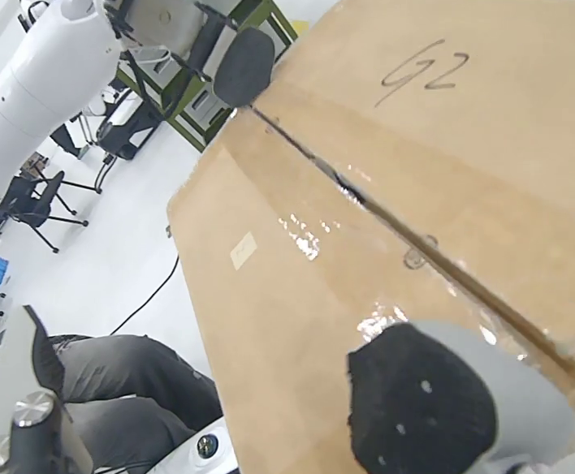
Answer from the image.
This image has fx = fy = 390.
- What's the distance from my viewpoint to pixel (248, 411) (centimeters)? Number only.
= 17.3
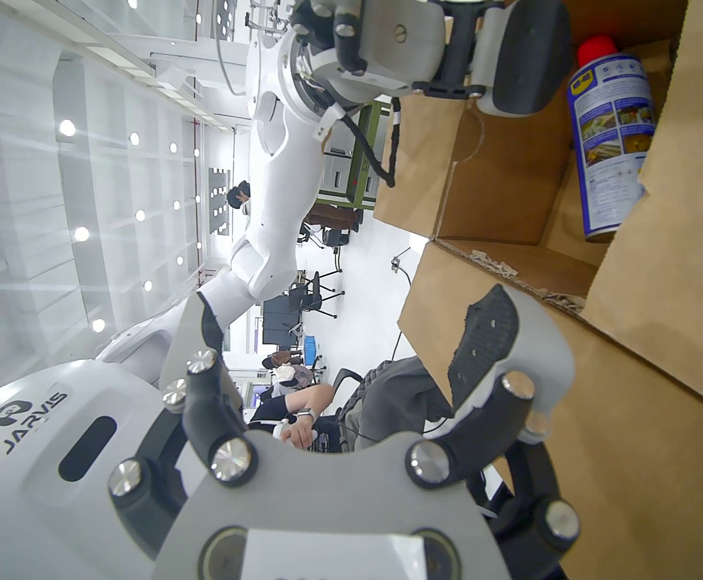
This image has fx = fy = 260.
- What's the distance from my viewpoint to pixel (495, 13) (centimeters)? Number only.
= 12.3
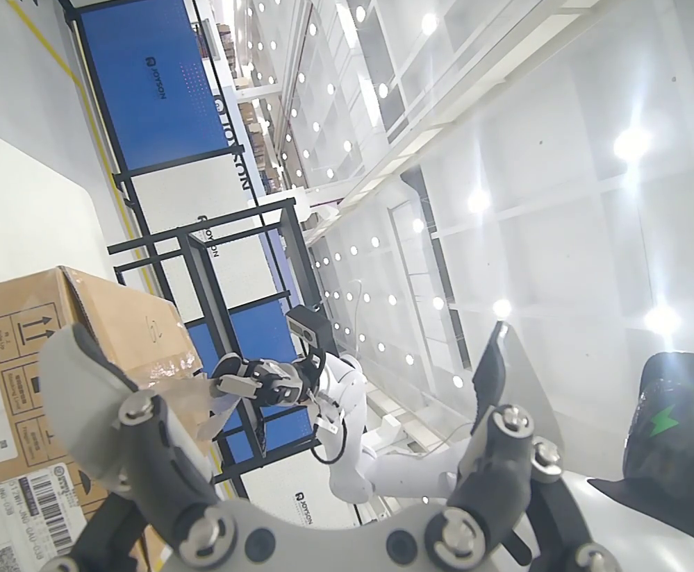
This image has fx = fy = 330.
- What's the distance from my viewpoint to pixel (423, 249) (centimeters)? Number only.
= 591.9
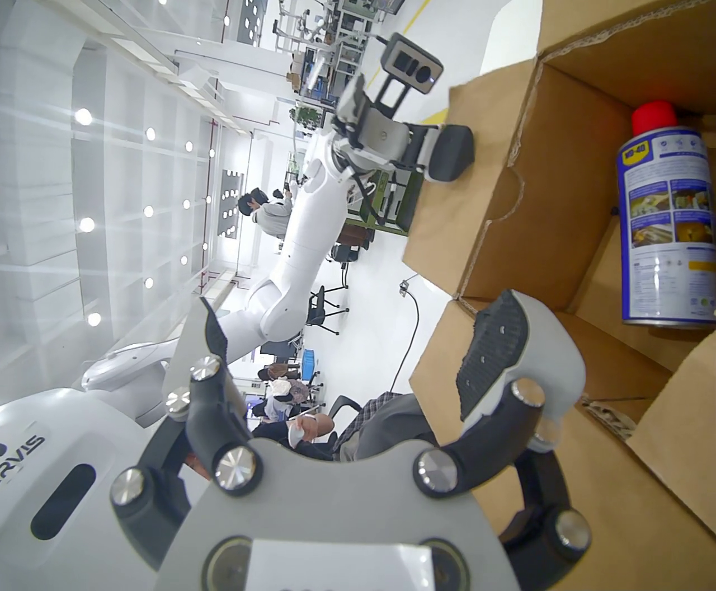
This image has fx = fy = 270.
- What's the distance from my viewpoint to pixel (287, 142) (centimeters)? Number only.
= 564.6
